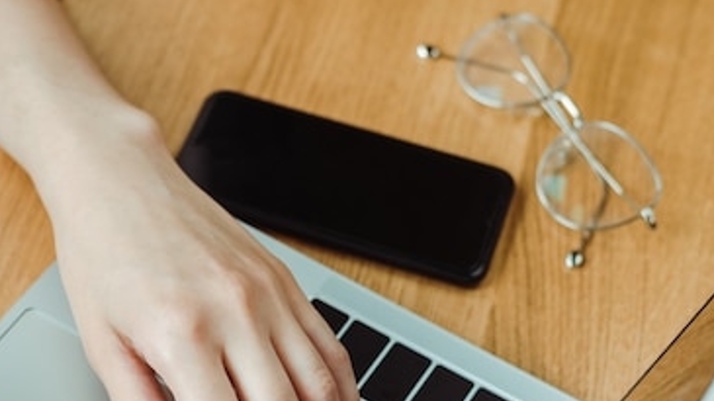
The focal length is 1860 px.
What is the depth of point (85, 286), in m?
0.749
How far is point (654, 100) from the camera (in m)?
0.835
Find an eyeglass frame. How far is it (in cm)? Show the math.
Position in the image: (560, 118)
Endpoints: (480, 28), (650, 227)
Size in pixels = √((650 − 480)² + (227 − 28)²) = 262 px
Physical size ≈ 11.7 cm
Distance = focal length × physical size ÷ size in pixels = 1860 × 11.7 ÷ 262 = 83.1 cm
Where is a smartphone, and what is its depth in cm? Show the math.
Position in the image: (351, 186)
Endpoints: (186, 139), (499, 233)
Size in pixels = √((499 − 186)² + (233 − 139)²) = 327 px
Physical size ≈ 14.1 cm
Distance = focal length × physical size ÷ size in pixels = 1860 × 14.1 ÷ 327 = 80.2 cm
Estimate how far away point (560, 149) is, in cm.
81.8
